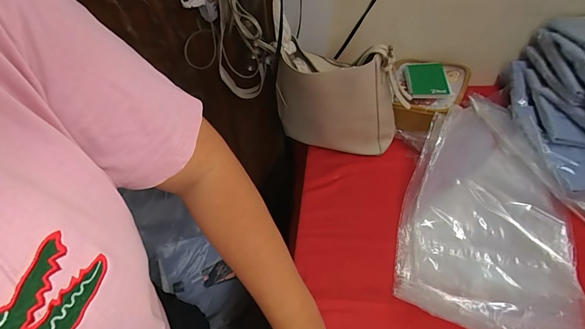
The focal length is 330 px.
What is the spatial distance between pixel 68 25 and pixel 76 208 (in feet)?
0.38

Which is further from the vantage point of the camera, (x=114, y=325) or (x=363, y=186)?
(x=363, y=186)

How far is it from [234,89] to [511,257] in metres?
0.61

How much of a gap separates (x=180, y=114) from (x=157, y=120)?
2.8cm

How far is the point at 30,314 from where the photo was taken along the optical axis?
169mm

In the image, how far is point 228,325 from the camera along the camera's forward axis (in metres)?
0.89

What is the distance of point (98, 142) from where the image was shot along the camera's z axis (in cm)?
25.0

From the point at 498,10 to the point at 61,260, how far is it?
92.2 cm

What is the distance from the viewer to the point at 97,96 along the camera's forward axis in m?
0.23

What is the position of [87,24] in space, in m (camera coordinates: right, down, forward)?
(-0.144, -0.099, 0.235)

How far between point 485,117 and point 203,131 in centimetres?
65.2

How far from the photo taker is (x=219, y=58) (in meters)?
0.69

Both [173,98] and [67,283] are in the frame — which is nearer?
[67,283]

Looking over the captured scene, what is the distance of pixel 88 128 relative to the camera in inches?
9.30

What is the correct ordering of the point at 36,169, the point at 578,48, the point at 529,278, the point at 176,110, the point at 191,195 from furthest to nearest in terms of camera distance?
the point at 578,48
the point at 529,278
the point at 191,195
the point at 176,110
the point at 36,169

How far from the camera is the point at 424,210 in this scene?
574 millimetres

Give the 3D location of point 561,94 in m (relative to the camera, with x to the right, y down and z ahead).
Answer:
(0.518, -0.134, 0.639)

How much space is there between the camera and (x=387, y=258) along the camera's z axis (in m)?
0.54

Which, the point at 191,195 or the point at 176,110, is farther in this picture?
the point at 191,195

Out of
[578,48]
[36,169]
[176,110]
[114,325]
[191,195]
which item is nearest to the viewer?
[36,169]

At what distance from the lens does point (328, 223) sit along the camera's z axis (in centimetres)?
58.8

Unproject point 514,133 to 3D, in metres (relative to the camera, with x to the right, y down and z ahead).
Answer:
(0.445, -0.063, 0.663)

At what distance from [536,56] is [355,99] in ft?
1.55
